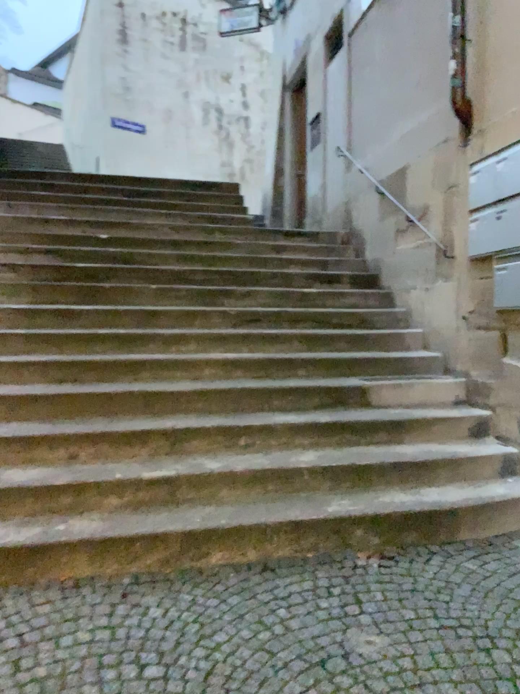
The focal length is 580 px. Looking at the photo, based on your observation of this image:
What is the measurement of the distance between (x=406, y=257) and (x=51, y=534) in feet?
11.0

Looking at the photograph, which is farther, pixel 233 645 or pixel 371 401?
pixel 371 401

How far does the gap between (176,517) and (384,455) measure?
1.19 m

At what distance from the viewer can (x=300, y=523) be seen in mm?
2758

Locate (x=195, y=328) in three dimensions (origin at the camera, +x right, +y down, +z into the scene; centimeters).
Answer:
(-46, -8, 416)

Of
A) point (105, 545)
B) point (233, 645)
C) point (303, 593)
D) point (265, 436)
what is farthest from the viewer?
point (265, 436)

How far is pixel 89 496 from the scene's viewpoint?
2721mm

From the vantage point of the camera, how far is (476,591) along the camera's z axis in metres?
2.36

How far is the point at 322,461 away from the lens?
3051 millimetres

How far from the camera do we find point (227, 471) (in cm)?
295

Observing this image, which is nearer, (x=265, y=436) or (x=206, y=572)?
(x=206, y=572)

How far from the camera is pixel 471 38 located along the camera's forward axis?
12.2 feet

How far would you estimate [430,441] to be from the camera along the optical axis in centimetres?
336

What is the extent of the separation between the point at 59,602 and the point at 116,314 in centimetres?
232

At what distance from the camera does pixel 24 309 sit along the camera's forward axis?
13.3 feet

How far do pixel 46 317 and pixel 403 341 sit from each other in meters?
2.59

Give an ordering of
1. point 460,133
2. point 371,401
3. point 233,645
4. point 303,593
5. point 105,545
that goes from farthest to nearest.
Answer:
point 460,133 > point 371,401 > point 105,545 > point 303,593 > point 233,645

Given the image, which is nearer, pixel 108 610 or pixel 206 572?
pixel 108 610

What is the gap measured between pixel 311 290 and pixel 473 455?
2.09 m

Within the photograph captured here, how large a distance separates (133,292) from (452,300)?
235 cm

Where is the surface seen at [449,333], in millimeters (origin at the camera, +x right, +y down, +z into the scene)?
(1332, -42, 4059)

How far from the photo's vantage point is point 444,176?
4203mm

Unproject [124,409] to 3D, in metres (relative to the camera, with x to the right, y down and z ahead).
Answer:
(-0.75, 0.39, 3.26)
